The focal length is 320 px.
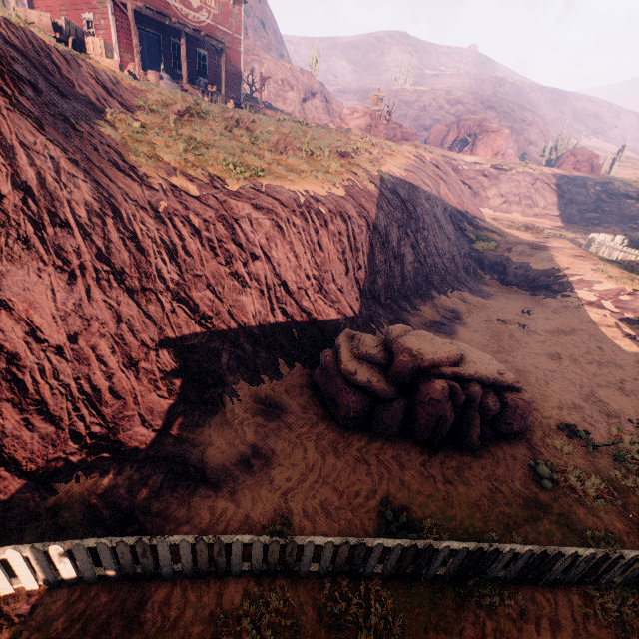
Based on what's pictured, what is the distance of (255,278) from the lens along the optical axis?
9117 mm

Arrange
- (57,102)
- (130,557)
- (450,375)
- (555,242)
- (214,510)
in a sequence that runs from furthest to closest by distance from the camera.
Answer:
(555,242)
(57,102)
(450,375)
(214,510)
(130,557)

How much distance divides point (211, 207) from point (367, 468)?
782 cm

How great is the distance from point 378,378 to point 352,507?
2.74 meters

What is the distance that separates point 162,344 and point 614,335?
18.5 meters

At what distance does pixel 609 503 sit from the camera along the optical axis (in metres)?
6.66

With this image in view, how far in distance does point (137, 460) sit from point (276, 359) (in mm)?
4036

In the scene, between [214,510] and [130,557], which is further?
[214,510]

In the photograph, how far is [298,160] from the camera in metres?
12.8

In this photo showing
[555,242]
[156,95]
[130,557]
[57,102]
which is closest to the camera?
[130,557]

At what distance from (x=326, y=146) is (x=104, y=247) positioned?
12.5 m

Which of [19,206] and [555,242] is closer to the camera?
[19,206]

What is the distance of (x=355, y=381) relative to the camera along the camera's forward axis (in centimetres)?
730

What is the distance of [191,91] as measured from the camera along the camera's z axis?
1884 cm

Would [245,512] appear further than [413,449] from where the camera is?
No

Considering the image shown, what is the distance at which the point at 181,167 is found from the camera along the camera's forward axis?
31.1ft

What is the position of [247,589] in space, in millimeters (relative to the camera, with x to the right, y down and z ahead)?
(-1066, 3979, 4707)

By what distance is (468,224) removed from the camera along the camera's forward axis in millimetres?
22453

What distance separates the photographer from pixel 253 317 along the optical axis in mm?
9016

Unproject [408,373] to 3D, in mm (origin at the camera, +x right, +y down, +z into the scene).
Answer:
(2087, 1271, 7461)

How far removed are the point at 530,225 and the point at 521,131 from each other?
163 feet

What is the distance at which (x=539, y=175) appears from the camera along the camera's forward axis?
3728 centimetres

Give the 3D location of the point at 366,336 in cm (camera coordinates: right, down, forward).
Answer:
(126, 46, 848)
